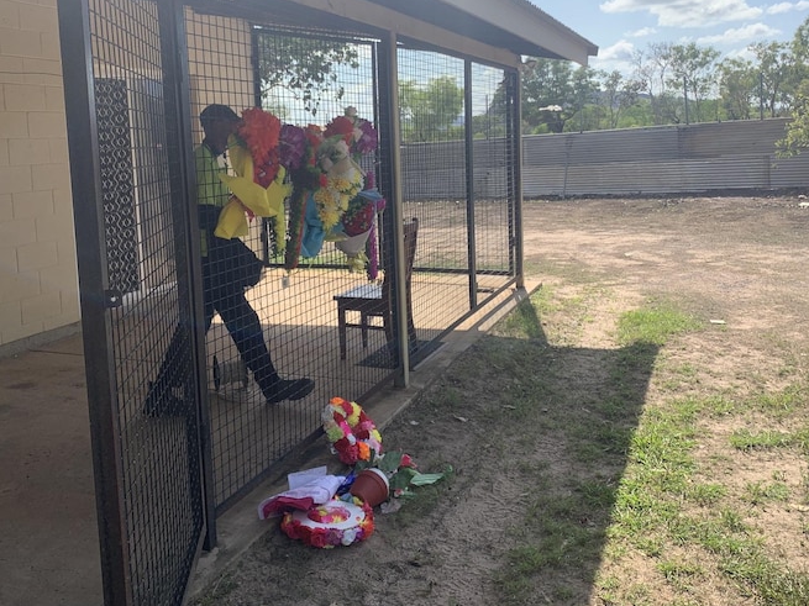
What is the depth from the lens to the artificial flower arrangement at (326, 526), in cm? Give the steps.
Edge pixels: (280, 529), (374, 519)
Physical size parallel to the image plane ≈ 38.3 cm
Size in pixels = √((374 - 280)² + (529 - 519)²) = 95 px
Focal length ≈ 780 px
Depth = focal length · physical size / size in pixels = 780 · 38.3 / 95 = 314.5 cm
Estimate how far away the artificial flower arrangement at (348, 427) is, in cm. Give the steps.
Edge pixels: (351, 400), (351, 466)
Physical size parallel to the image plane ≈ 32.0 cm
Size in pixels = 466 - 400 = 66 px
Depth = focal length · physical size / size in pixels = 780 · 32.0 / 66 = 378.2 cm
